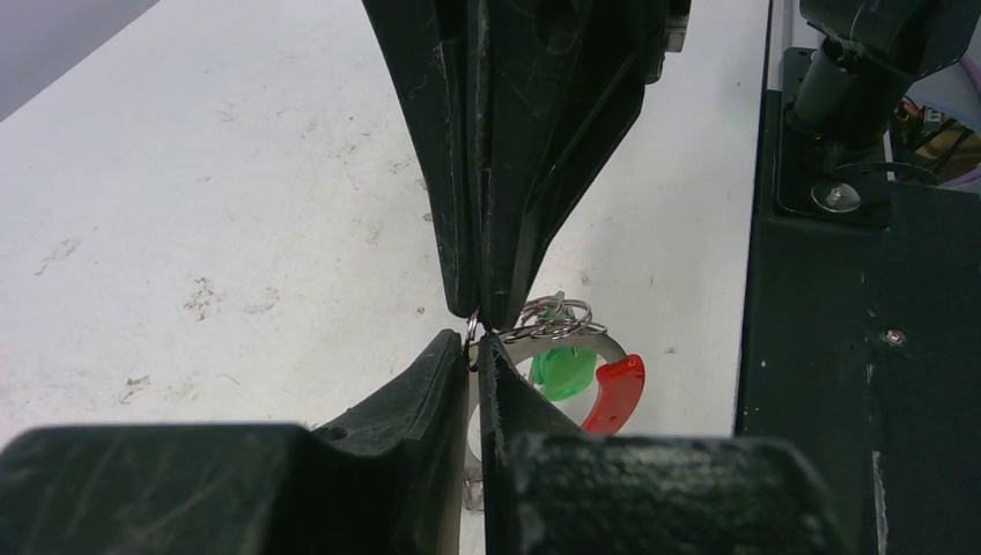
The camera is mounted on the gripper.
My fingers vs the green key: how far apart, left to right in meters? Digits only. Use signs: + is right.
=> +0.03
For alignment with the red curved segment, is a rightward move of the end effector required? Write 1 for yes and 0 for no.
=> 1
